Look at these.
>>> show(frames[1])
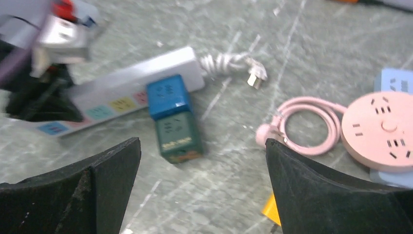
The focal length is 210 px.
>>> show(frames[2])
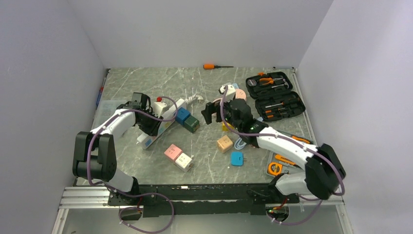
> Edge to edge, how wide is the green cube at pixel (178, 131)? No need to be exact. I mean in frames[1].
roughly 6cm
